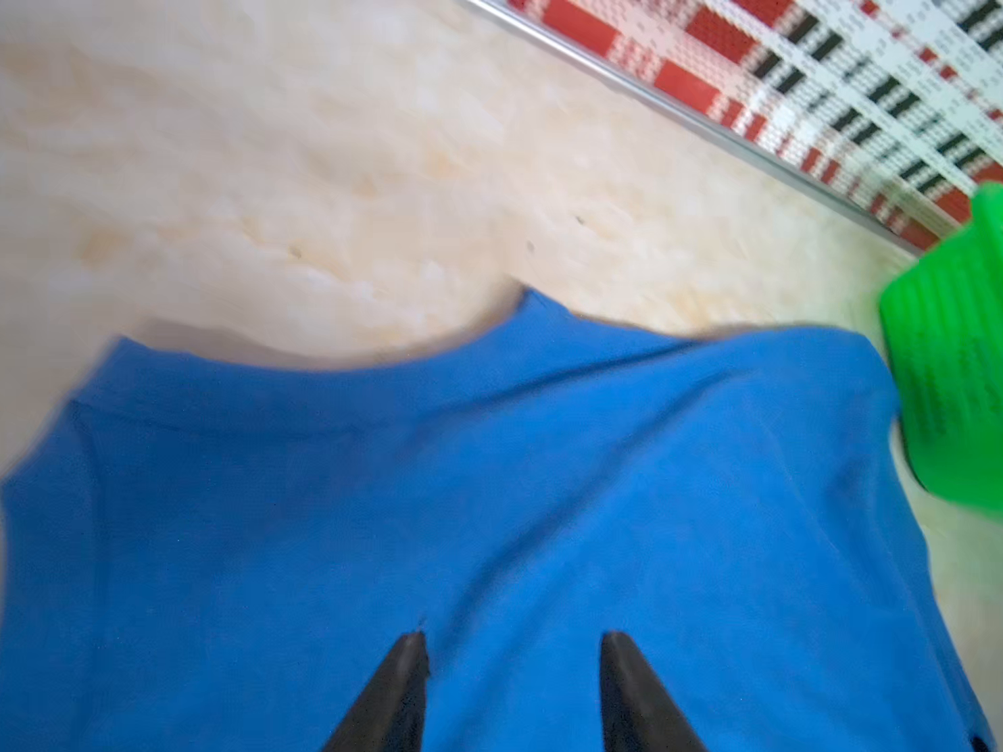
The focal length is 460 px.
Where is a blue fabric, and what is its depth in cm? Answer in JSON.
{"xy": [572, 480], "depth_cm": 23.6}
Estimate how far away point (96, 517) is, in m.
0.15
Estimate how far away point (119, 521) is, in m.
0.16
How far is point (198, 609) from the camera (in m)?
0.16
